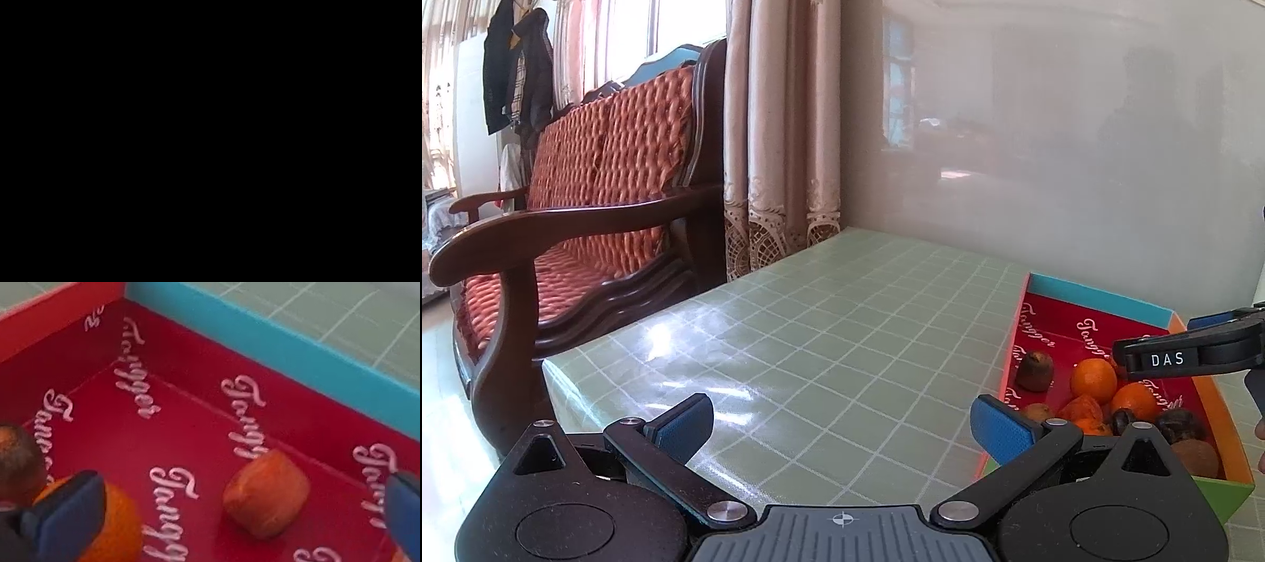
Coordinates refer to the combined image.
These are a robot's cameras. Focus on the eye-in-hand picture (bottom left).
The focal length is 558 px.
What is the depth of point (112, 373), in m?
0.28
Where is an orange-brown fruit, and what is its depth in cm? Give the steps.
Pixel: (267, 493)
Opposite edges: (238, 526), (296, 465)
Span in pixels = sqrt((296 - 238)**2 + (526 - 465)**2) = 84 px
Physical span ~ 3.3 cm
Depth = focal length * physical span / span in pixels = 558 * 3.3 / 84 = 21.9 cm
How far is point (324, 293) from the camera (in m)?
0.40
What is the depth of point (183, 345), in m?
0.27
